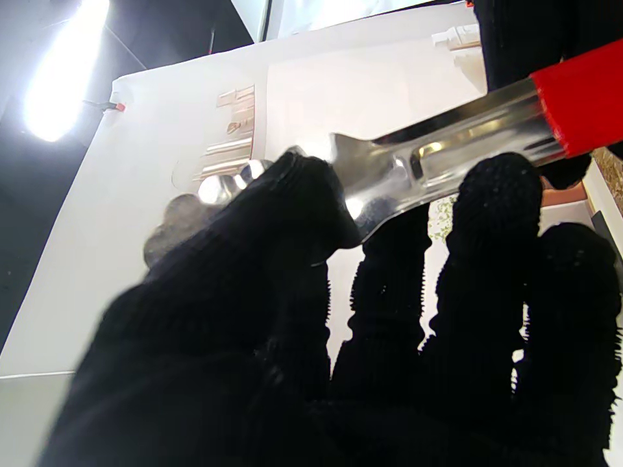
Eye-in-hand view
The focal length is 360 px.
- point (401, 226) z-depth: 5 in
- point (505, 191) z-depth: 3 in
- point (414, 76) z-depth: 33 in
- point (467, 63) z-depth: 32 in
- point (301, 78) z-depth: 39 in
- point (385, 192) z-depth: 4 in
